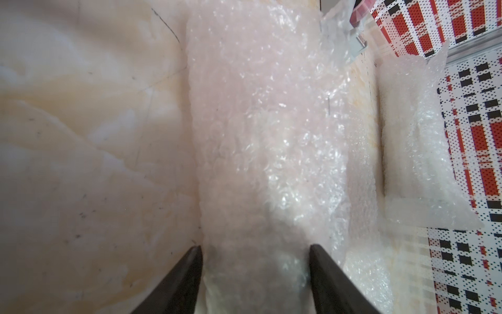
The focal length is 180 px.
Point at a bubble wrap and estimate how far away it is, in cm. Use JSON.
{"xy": [426, 200], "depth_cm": 26.9}
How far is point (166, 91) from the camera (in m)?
0.112
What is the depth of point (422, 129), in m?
0.296
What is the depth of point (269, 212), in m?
0.091
